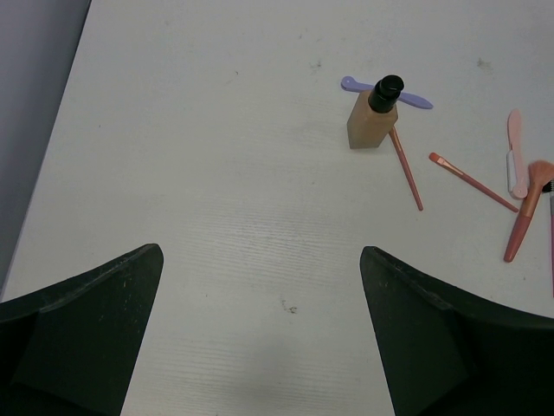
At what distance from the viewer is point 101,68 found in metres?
0.386

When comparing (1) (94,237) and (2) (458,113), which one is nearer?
(1) (94,237)

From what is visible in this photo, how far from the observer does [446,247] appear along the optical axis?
337 mm

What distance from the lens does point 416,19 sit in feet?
1.313

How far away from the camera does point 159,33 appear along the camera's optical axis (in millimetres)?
397

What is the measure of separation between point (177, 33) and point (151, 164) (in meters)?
0.166

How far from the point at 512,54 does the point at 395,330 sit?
1.412ft

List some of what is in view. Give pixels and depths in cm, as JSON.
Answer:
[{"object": "lilac stick", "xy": [354, 84], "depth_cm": 37.7}, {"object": "pink brush", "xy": [524, 225], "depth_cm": 33.6}, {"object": "pale peach stick", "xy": [514, 152], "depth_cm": 36.0}]

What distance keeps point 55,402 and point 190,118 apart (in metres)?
0.329

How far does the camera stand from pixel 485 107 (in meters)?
0.373

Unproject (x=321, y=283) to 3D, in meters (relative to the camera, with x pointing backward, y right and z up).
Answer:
(-0.329, 0.047, -0.068)

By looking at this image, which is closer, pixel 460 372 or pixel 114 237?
pixel 460 372

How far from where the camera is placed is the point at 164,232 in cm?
34.1

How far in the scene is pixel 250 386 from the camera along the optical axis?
1.011 ft

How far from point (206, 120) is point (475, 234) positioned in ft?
1.002

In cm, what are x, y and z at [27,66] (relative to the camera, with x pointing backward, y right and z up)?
(-38.1, -28.0, 16.8)

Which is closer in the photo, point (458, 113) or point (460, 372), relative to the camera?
point (460, 372)

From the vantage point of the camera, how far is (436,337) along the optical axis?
8.1 cm
